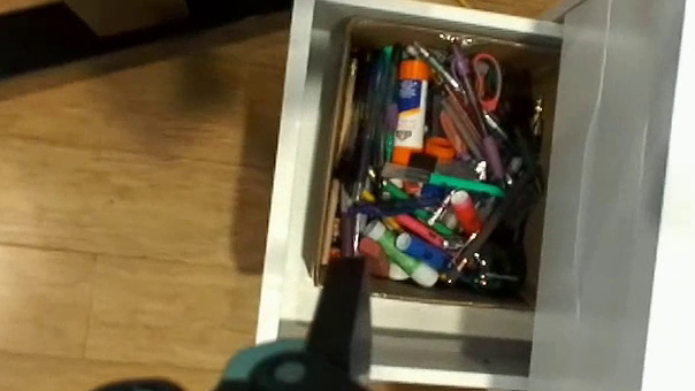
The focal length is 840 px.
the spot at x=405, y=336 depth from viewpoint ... 78.3 centimetres.
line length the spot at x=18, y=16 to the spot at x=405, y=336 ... 61.9 centimetres.
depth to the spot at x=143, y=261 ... 119.7 centimetres.
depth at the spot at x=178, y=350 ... 119.7 centimetres.
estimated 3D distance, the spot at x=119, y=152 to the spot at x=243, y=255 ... 22.0 centimetres.
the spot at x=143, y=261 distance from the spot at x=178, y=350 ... 13.2 centimetres.
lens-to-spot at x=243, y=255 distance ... 120.7 centimetres.
